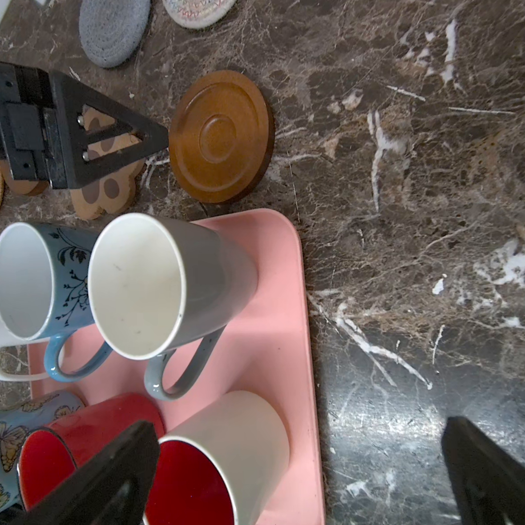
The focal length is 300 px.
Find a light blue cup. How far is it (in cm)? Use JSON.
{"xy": [38, 293], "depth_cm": 25.3}
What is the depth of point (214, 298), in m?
0.193
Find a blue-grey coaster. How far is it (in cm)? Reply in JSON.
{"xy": [112, 21], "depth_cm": 32.3}
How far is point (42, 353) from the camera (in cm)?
38.1
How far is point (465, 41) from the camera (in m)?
0.203
